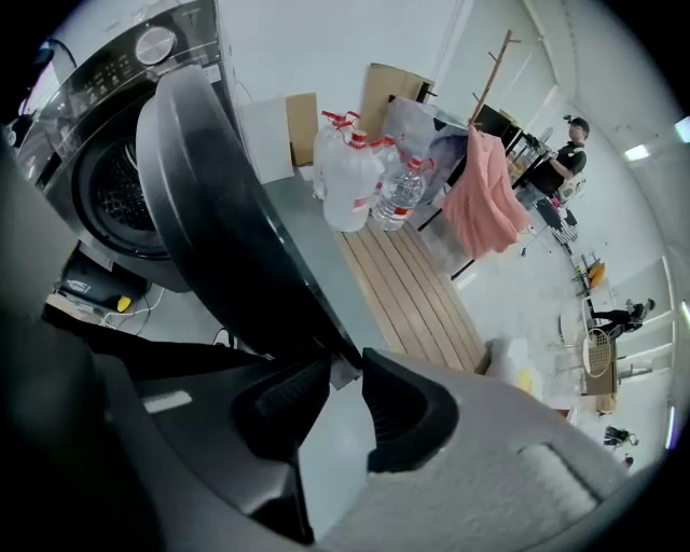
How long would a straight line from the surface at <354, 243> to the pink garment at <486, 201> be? around 81.8 cm
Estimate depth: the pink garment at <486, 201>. around 71.9 cm
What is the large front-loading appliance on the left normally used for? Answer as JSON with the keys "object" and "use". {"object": "washing machine", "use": "washing clothes"}
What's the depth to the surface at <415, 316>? around 83.1 cm
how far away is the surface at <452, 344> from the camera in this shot around 81.9 cm
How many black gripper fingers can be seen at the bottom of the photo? There are two black gripper fingers.
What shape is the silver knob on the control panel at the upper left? The silver knob is round.
